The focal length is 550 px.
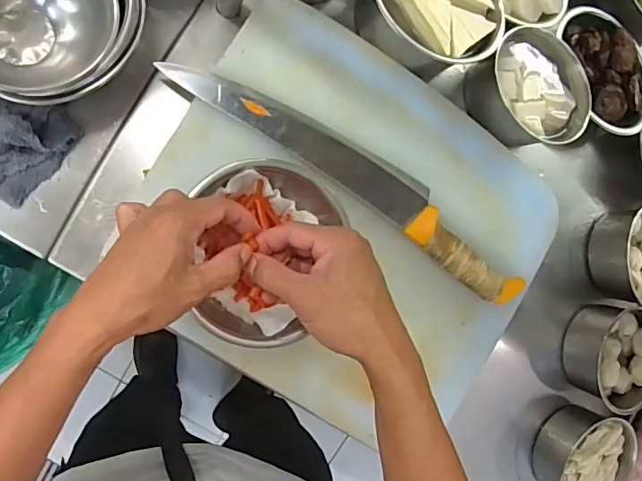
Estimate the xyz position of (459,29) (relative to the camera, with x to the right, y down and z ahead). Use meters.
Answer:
(0.142, -0.204, 0.497)

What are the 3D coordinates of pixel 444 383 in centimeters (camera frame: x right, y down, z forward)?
(13.3, 14.2, 55.5)

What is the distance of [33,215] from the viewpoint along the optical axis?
0.497 meters

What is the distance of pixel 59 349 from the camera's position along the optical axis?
0.314 metres

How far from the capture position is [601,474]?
1.832 ft

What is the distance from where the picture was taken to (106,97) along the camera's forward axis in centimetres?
54.3

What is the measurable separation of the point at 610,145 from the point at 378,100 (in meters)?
0.342

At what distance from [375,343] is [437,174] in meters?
0.234

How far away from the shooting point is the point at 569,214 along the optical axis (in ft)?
2.081

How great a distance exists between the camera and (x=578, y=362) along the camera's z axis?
1.907 feet

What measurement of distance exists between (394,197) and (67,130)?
32.3cm

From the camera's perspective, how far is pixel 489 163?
561 millimetres

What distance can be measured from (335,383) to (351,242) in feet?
0.712

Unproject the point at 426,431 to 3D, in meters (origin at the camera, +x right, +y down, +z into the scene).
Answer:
(0.078, 0.128, 0.366)

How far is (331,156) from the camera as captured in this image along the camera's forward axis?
20.53 inches

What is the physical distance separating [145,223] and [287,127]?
0.203 m

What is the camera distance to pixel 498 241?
563 mm
